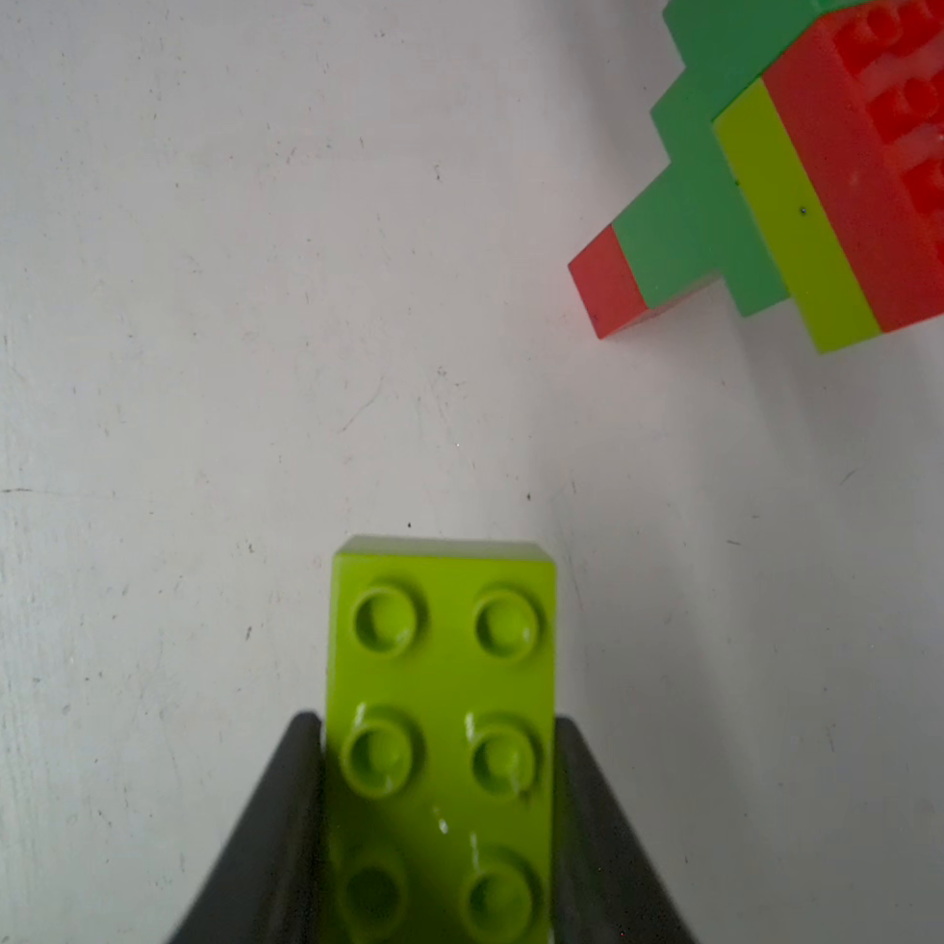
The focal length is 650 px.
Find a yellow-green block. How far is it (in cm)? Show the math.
Position in the image: (751, 131)
Edge pixels: (735, 101), (850, 344)
Span in pixels = √((850 − 735)² + (344 − 101)²) = 269 px
True span ≈ 6.4 cm
Distance = focal length × true span ÷ span in pixels = 650 × 6.4 ÷ 269 = 15.5 cm
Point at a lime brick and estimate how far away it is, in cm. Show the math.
Position in the image: (443, 612)
Edge pixels: (325, 751), (551, 758)
Span in pixels = √((551 − 325)² + (758 − 751)²) = 226 px
True span ≈ 2.9 cm
Distance = focal length × true span ÷ span in pixels = 650 × 2.9 ÷ 226 = 8.3 cm
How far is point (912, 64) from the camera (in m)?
0.143
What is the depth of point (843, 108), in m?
0.142
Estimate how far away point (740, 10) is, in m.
0.157
